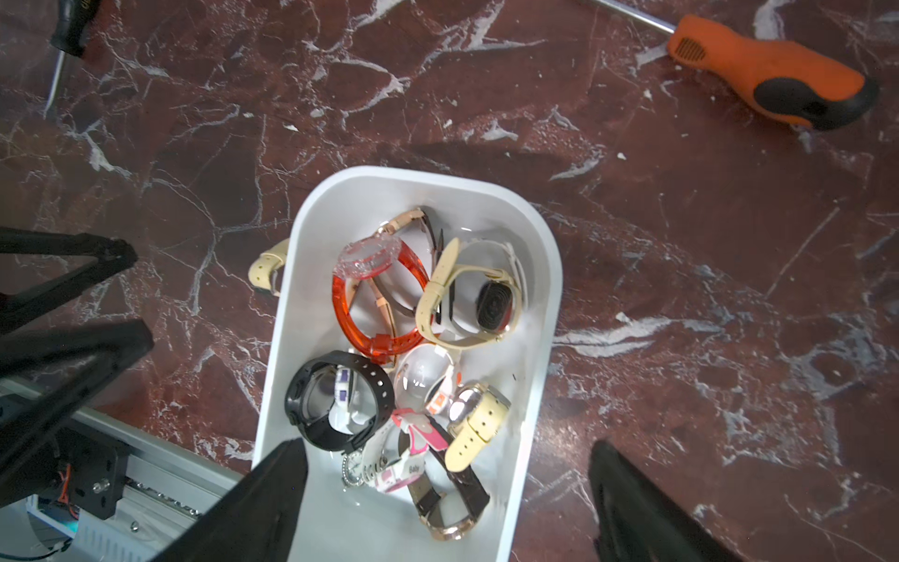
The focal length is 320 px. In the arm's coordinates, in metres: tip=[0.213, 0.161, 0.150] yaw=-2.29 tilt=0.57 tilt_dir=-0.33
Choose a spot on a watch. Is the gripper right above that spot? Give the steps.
Watch: at (313, 426)
Where the gripper would land: (488, 365)
Offset right in the image: about -0.122 m
Offset up in the image: about -0.042 m
Image right, in the arm's axes = (cos(yaw), sin(yaw)) = (cos(-2.29), sin(-2.29)) = (-0.659, -0.752)
Image up, in the arm's axes = (-sin(yaw), cos(yaw)) = (0.752, -0.659)
Move = offset right * image right + offset up * image up = -0.122 * (-0.659, -0.752) + (-0.042) * (0.752, -0.659) = (0.049, 0.119) m
New position = tip + move = (0.213, 0.161) + (0.049, 0.119) = (0.262, 0.280) m
Length of the move = sqrt(0.049^2 + 0.119^2) = 0.129 m
Lined up (within 0.02 m)? 0.129 >= 0.02, so no
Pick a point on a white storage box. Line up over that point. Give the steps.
White storage box: at (357, 523)
Where the gripper would land: (488, 365)
Offset right in the image: about -0.094 m
Offset up in the image: about -0.109 m
Image right, in the arm's axes = (cos(yaw), sin(yaw)) = (cos(-2.29), sin(-2.29)) = (-0.659, -0.752)
Image up, in the arm's axes = (-sin(yaw), cos(yaw)) = (0.752, -0.659)
Move = offset right * image right + offset up * image up = -0.094 * (-0.659, -0.752) + (-0.109) * (0.752, -0.659) = (-0.020, 0.143) m
New position = tip + move = (0.213, 0.161) + (-0.020, 0.143) = (0.193, 0.304) m
Length of the move = sqrt((-0.020)^2 + 0.143^2) = 0.144 m
Lined up already (within 0.02 m)? 0.144 >= 0.02, so no
